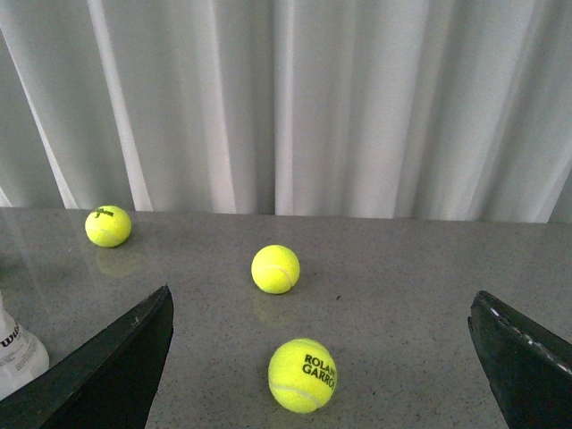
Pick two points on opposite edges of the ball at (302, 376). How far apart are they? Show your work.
Actual size ~ 6.7 cm
Edge pixels: (267, 376), (337, 376)
Size in pixels = 337 - 267 = 70 px
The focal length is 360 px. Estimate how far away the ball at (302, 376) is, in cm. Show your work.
Depth = focal length * actual size / size in pixels = 360 * 6.7 / 70 = 34.5 cm
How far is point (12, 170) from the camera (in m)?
0.694
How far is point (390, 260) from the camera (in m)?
0.581
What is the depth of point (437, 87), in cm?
60.8
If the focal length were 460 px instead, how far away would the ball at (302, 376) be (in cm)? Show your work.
Depth = focal length * actual size / size in pixels = 460 * 6.7 / 70 = 44.0 cm
